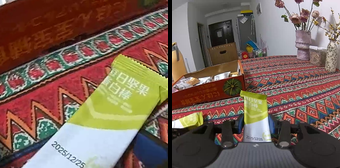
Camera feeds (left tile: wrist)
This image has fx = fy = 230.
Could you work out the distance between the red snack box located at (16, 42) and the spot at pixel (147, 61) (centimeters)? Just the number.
12.2
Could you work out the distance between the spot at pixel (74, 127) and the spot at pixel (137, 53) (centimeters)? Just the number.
10.9
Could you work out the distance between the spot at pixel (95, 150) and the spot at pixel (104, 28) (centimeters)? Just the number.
14.8
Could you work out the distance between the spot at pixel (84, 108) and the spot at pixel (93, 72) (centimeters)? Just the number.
5.4
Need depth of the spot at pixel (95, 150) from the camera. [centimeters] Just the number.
13.5
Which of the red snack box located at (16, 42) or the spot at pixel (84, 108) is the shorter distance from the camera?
spot at pixel (84, 108)
